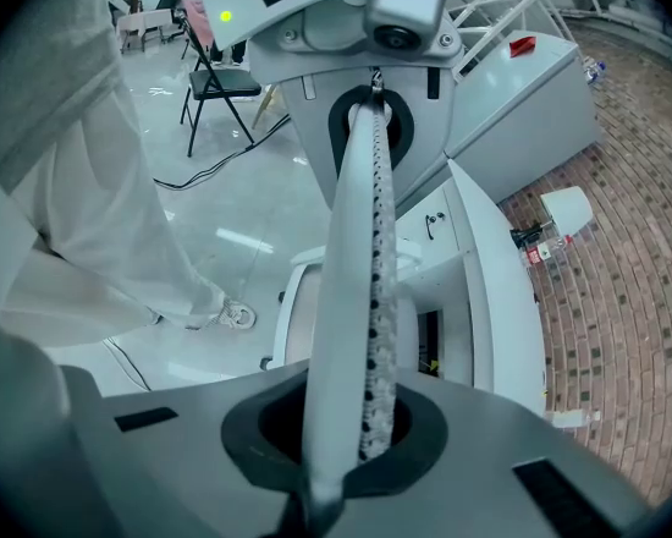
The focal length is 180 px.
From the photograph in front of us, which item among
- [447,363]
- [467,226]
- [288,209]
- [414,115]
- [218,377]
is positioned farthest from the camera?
[288,209]

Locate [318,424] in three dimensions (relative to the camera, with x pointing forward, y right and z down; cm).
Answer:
(5.5, -0.7, 5.7)

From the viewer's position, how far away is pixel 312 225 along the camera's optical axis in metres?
1.05

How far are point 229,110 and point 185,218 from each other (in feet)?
3.60

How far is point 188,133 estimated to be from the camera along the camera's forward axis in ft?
2.93

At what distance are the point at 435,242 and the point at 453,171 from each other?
0.844 ft

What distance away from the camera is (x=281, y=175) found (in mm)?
1081

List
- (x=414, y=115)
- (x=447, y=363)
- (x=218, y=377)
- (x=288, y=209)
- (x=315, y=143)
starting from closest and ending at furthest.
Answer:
(x=414, y=115) < (x=315, y=143) < (x=218, y=377) < (x=447, y=363) < (x=288, y=209)

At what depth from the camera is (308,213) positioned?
1.07 meters

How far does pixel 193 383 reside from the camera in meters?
0.57

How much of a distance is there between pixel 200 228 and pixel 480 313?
114.1 cm

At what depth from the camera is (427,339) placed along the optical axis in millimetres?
1161

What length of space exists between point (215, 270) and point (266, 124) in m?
1.25

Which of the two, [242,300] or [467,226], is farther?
[242,300]

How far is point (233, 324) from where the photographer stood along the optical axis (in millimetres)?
716

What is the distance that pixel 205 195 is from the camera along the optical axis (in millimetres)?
836

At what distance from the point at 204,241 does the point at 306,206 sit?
600 mm

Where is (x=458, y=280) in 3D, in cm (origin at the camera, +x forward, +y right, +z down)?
(62.1, 46.8, 4.5)

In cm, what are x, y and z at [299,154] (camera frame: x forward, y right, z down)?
(121.5, -26.9, -84.3)

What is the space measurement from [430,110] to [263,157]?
1320mm

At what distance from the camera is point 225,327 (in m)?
0.71

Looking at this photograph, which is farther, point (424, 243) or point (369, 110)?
point (424, 243)

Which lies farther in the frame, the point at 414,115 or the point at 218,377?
the point at 218,377
